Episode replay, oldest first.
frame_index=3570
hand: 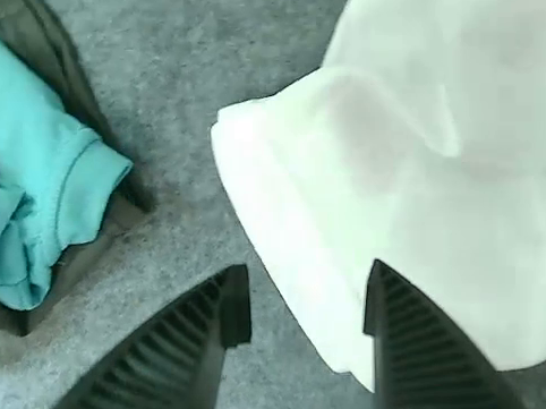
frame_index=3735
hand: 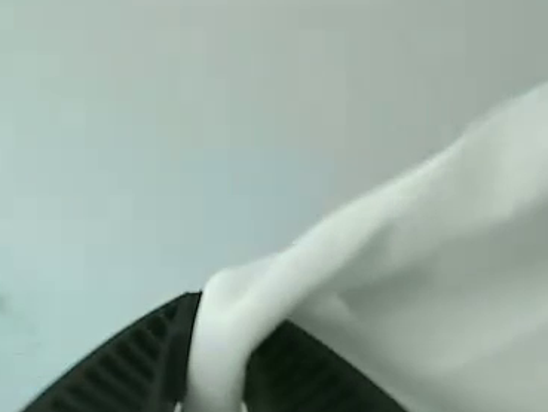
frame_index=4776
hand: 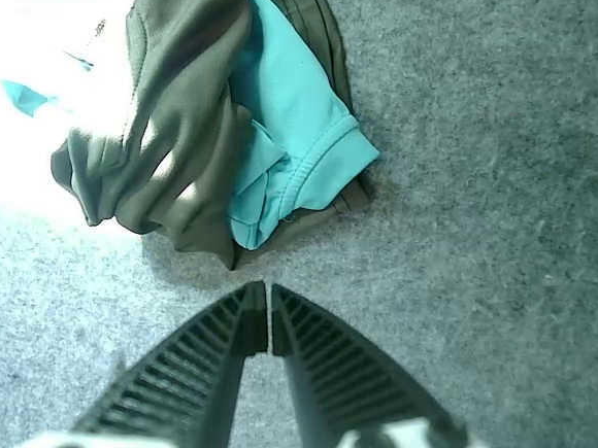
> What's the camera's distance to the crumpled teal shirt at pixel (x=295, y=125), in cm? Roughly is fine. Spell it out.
twenty-five centimetres
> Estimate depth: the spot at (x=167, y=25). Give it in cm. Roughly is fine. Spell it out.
twenty-two centimetres
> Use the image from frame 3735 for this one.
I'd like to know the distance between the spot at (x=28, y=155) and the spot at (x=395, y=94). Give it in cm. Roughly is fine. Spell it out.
twenty-nine centimetres
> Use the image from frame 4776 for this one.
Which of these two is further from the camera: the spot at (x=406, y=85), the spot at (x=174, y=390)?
the spot at (x=406, y=85)
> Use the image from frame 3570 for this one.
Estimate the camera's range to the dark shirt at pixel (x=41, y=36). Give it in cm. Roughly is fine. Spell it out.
twenty-six centimetres
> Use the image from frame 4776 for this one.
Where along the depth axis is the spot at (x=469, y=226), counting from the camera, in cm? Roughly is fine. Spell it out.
twenty-six centimetres
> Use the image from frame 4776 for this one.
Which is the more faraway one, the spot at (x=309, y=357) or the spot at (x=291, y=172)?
the spot at (x=291, y=172)
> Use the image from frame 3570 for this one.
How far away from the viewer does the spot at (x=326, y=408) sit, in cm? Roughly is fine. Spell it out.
twenty-six centimetres
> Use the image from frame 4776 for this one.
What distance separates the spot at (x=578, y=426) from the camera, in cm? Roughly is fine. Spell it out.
twenty-five centimetres
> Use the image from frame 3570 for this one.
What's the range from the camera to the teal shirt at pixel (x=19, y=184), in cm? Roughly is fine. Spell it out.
twenty-four centimetres
